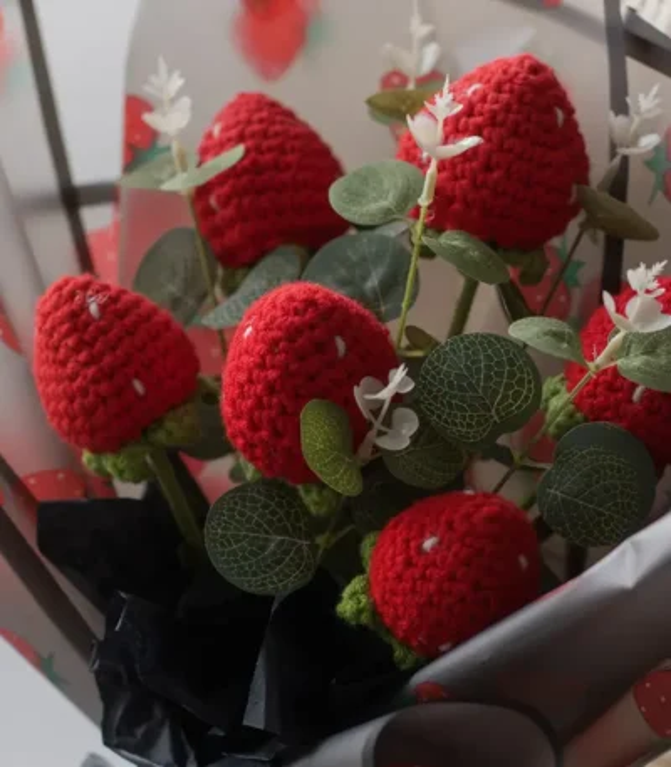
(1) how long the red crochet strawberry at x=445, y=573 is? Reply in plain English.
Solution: Roughly 5.4 cm at its longest.
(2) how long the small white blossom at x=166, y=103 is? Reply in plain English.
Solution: Roughly 2.6 cm at its longest.
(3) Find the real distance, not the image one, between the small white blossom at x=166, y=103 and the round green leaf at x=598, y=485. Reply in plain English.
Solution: 17.9 cm or so.
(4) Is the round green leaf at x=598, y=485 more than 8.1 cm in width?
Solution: nope
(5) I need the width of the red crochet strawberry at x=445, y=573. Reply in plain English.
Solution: I'd put it at 3.7 cm.
